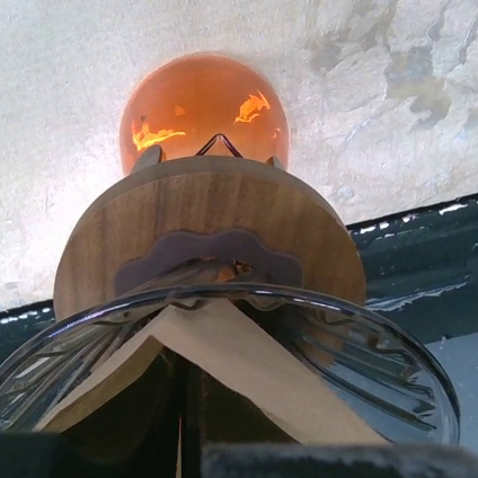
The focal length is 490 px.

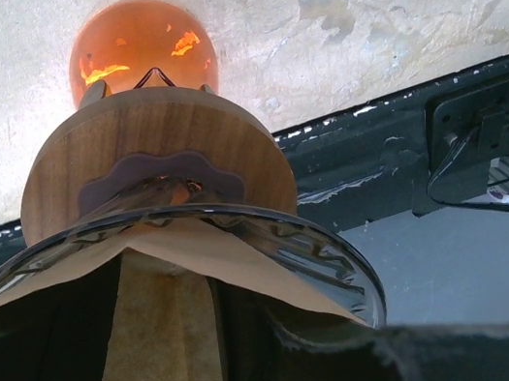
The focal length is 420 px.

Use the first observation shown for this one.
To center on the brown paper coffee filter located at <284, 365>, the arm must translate right.
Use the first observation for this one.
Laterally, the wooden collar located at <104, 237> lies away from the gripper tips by 2.4 cm to the left.
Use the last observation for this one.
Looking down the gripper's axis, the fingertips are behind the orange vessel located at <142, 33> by 13.6 cm.
